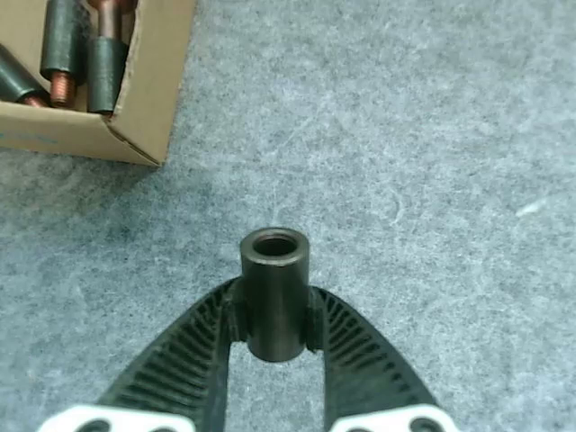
Q: Which of the point at (333, 390) and the point at (351, 139) is the camera farther from?
A: the point at (351, 139)
Q: Is the point at (228, 240) more distant from the camera than 80 millimeters? Return a boolean.
A: true
Q: What's the depth to the point at (421, 395)?
A: ~82 millimeters
Q: Straight-line distance, the point at (55, 361) to the point at (544, 116)?
A: ~235 millimeters
Q: I need to know which is nearer the camera, the point at (55, 361) or the point at (357, 407).
A: the point at (357, 407)
Q: need distance the point at (351, 139) to the point at (333, 390)
A: ~119 millimeters
Q: What is the distance between the camera and the point at (544, 116)?
A: ~176 millimeters
Q: If you measured straight from the point at (421, 395) to the point at (357, 407) with a ruler, what would you get?
A: ~13 millimeters
